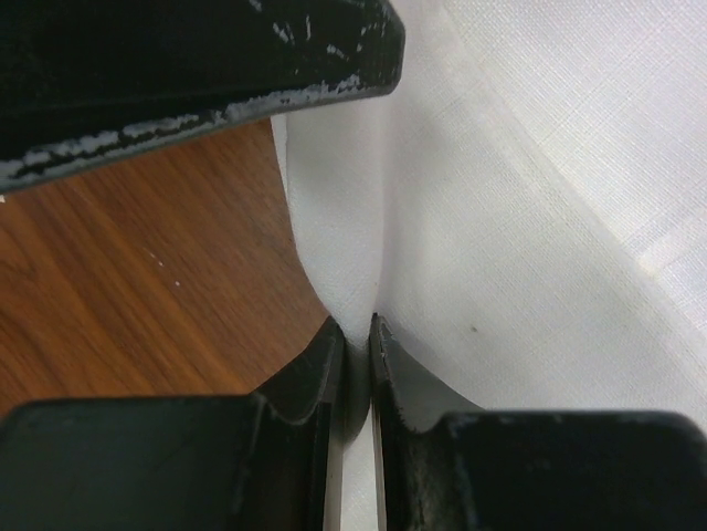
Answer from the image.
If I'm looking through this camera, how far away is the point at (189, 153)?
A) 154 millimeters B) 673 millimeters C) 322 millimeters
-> A
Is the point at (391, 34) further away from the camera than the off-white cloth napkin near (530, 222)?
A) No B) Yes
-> A
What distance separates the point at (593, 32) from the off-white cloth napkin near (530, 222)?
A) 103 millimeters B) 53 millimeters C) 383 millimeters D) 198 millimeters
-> B
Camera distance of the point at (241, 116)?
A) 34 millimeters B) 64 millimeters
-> B
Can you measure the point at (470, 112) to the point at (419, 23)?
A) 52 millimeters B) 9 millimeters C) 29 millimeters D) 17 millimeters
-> C
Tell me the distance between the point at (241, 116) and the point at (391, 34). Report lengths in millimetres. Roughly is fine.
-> 32 millimeters
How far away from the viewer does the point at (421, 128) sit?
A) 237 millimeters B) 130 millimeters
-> B
